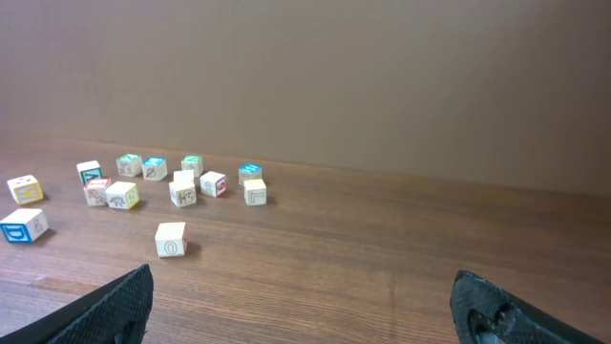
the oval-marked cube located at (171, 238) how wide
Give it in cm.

The oval-marked cube located at (171, 238): about 3.4 centimetres.

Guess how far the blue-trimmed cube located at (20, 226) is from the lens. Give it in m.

Looks like 0.370 metres.

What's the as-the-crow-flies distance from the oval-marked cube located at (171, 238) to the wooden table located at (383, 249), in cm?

Somewhere around 26.3 centimetres.

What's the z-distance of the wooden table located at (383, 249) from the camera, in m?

About 0.404 metres from the camera.

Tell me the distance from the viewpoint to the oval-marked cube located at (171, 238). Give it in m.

The oval-marked cube located at (171, 238) sits about 0.359 metres away.

